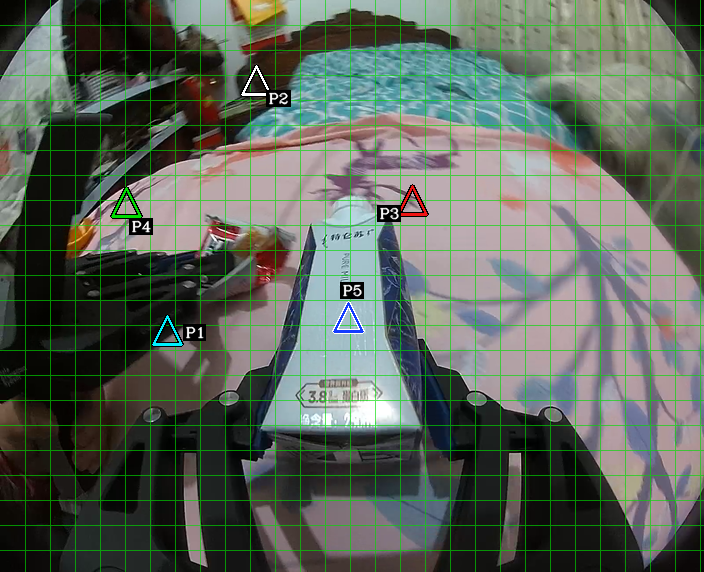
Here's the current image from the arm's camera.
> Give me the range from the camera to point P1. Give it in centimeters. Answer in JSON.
{"result_cm": 9.6}
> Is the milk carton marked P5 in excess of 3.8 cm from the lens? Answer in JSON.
{"result": true}
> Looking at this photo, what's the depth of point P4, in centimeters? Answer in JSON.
{"result_cm": 41.9}
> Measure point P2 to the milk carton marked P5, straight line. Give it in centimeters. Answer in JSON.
{"result_cm": 233.9}
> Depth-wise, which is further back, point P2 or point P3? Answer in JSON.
{"result": "point P2"}
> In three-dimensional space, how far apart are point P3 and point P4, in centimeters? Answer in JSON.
{"result_cm": 58.5}
